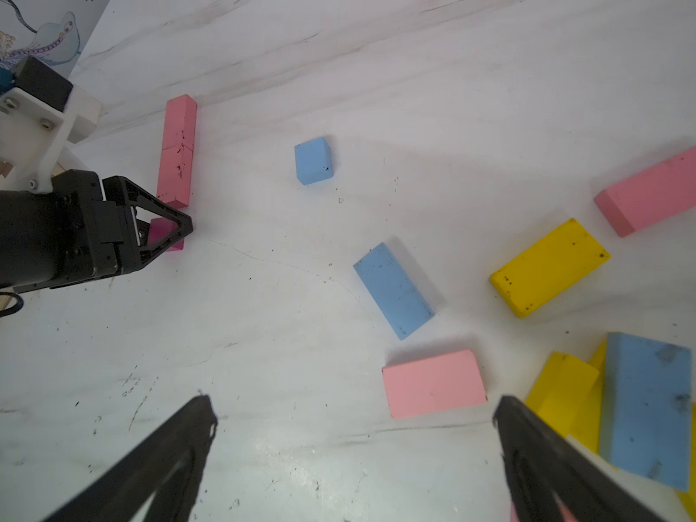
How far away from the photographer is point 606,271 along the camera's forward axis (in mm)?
183

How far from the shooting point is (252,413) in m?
0.235

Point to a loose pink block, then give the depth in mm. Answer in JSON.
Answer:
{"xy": [433, 383], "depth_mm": 187}

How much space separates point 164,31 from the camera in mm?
380

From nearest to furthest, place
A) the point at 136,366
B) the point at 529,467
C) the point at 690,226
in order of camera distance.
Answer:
the point at 529,467, the point at 690,226, the point at 136,366

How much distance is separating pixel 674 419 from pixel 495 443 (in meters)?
0.085

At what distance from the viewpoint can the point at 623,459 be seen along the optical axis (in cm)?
14.2

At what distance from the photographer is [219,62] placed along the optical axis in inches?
13.13

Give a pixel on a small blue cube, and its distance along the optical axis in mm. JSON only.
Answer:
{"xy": [312, 161], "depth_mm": 250}

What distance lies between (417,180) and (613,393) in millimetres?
169

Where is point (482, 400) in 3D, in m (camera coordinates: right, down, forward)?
(0.081, 0.078, 0.178)

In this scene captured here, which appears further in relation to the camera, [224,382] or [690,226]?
[224,382]

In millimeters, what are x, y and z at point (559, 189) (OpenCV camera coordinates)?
(148, -47, 201)

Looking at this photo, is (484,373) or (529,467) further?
(484,373)

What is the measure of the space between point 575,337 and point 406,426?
0.120 meters

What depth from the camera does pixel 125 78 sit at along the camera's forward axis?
38.2 cm

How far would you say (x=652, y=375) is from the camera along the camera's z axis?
0.144 meters

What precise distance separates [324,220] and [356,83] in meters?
0.128

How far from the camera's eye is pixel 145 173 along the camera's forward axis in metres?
0.331
